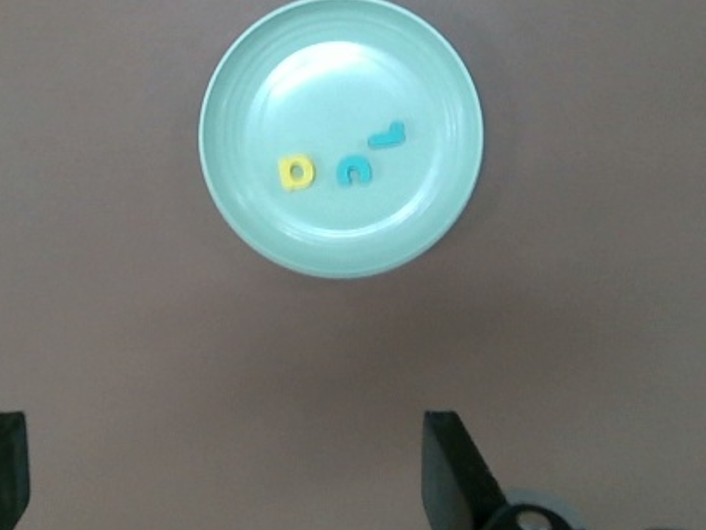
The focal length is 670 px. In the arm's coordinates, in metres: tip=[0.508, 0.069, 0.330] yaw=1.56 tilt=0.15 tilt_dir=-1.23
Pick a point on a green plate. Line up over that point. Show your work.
Green plate: pixel (342, 114)
Going straight down, the gripper lands at: (320, 193)
Error right in the image ≈ 0.015 m
Error up in the image ≈ 0.057 m
Image right, in the arm's axes = (cos(yaw), sin(yaw)) = (cos(1.56), sin(1.56)) = (0.011, 1.000)
Image up, in the arm's axes = (-sin(yaw), cos(yaw)) = (-1.000, 0.011)
Move = error right × image right + error up × image up = 0.015 × (0.011, 1.000) + 0.057 × (-1.000, 0.011) = (-0.057, 0.016) m
Goal = tip + move = (0.508, 0.069) + (-0.057, 0.016) = (0.451, 0.085) m
Length of the move = √((-0.057)² + 0.016²) = 0.059 m
Lined up before the move (within 0.02 m)? 0.059 ≥ 0.02, so no
